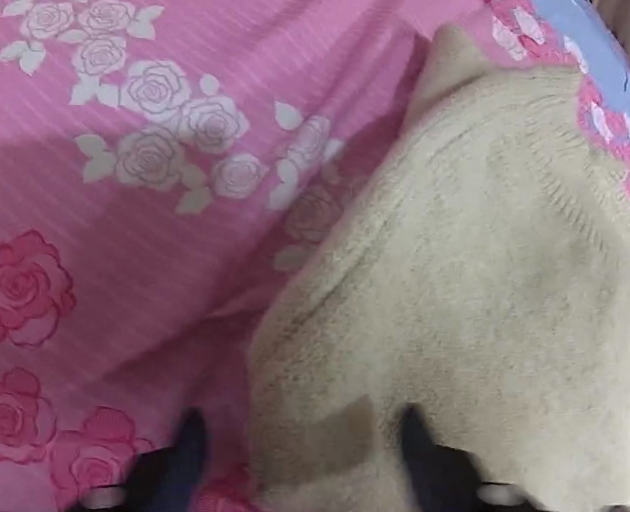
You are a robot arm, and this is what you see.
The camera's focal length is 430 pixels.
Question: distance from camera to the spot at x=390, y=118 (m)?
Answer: 0.199 metres

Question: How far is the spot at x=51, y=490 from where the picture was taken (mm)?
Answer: 98 millimetres

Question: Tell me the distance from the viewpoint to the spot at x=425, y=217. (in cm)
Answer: 16.4 centimetres

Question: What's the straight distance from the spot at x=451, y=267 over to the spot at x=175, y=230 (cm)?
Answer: 10.6 centimetres

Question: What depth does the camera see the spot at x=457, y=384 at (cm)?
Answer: 15.8 centimetres

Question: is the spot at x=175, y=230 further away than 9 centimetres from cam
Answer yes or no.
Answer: yes

